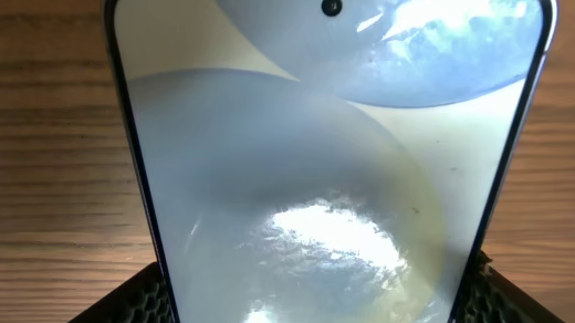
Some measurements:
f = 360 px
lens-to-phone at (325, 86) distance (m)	0.07
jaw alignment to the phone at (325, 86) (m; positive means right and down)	(0.01, -0.05)
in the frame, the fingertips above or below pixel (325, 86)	below
